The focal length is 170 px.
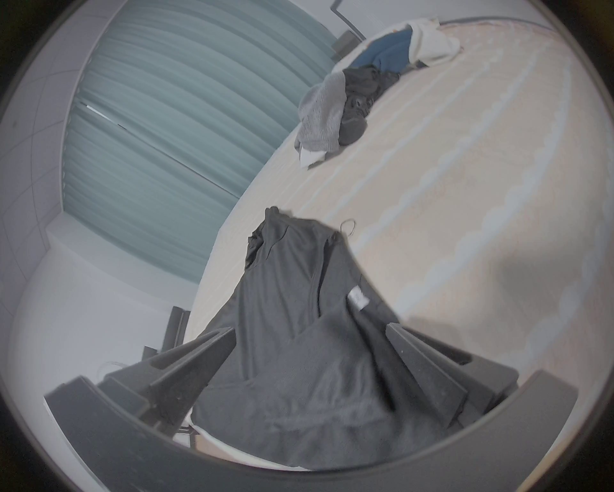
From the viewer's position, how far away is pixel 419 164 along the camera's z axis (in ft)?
0.49

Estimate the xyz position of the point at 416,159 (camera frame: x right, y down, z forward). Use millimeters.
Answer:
(126, -99, 156)

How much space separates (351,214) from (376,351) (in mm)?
153

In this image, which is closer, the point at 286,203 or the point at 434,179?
the point at 434,179

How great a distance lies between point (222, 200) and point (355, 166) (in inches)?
65.57

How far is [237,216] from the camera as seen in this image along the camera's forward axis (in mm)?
934

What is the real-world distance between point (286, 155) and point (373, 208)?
2.125 ft

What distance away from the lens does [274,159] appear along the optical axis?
3.003ft

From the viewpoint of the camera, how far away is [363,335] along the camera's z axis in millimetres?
118

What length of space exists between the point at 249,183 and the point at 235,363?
156.3cm

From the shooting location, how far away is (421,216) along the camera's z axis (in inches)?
5.09

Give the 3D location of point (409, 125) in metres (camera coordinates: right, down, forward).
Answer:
(0.150, -0.176, 0.184)

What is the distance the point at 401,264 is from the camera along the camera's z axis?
127mm

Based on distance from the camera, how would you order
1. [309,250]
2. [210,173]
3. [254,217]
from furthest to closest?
[210,173] > [254,217] > [309,250]

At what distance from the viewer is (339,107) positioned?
0.880ft

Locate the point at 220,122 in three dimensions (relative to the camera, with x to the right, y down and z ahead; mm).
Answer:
(-725, -1036, 1097)

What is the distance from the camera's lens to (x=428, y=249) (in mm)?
114

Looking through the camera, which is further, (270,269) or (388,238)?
(270,269)

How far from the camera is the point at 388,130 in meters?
0.22

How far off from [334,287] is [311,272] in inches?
1.67

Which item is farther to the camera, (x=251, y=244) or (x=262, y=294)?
(x=251, y=244)

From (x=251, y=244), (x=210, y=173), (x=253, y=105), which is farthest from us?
(x=210, y=173)

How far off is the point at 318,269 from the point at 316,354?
0.306 ft
